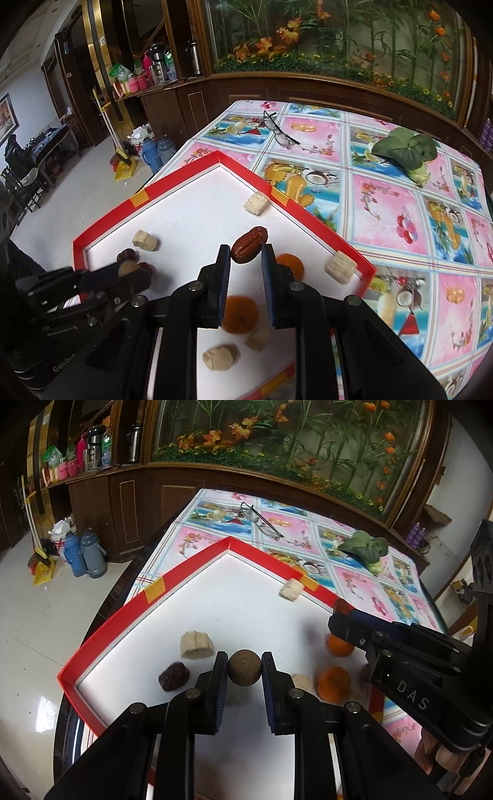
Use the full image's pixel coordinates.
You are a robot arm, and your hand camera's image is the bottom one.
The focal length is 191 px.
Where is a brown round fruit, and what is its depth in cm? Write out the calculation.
Pixel: (244, 667)
Opposite edges: (245, 648), (245, 687)
Span in pixels = 687 - 648 = 39 px
True span ≈ 2.3 cm
Depth = focal length × true span / span in pixels = 191 × 2.3 / 39 = 11.3 cm
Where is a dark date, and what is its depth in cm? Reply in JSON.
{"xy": [173, 676], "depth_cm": 12.1}
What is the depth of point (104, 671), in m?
0.12
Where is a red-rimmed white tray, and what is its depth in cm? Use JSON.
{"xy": [172, 582], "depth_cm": 17.7}
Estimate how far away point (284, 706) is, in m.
0.07
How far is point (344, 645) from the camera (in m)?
0.17
